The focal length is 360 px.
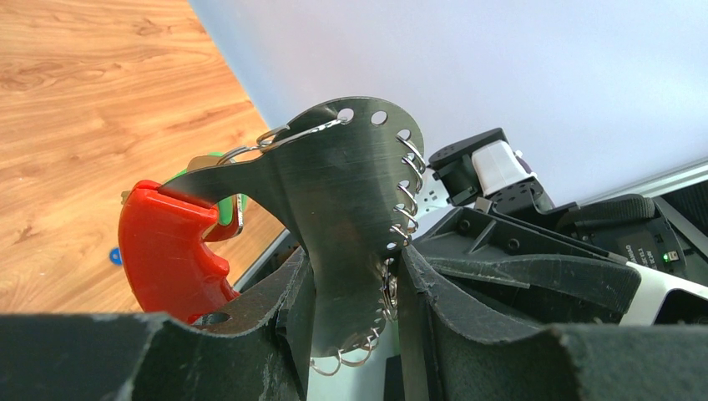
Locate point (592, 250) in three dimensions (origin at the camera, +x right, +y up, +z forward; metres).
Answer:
(0.130, -0.026, 0.200)

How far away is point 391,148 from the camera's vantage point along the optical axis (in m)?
0.090

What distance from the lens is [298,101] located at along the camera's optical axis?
0.845 m

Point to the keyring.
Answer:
(333, 184)

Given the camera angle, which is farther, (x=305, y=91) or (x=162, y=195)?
(x=305, y=91)

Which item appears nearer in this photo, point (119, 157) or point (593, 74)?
point (119, 157)

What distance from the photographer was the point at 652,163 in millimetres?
707

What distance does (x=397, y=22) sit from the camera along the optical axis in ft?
2.366

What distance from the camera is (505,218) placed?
8.82 inches

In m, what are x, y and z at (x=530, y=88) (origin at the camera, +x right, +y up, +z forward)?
(0.336, 0.227, 0.709)

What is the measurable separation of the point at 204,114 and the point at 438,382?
0.690m

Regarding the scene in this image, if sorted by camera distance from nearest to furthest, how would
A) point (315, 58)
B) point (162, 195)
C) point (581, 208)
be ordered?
point (162, 195)
point (581, 208)
point (315, 58)

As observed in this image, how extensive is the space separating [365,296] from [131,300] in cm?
43.1

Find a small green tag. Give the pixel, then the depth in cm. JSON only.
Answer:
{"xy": [227, 209], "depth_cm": 9.4}

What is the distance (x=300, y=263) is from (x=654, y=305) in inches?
7.39

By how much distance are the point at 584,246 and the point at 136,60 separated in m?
0.662

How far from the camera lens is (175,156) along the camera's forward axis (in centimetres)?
56.9

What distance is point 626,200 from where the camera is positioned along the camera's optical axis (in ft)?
0.866

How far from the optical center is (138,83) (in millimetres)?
560
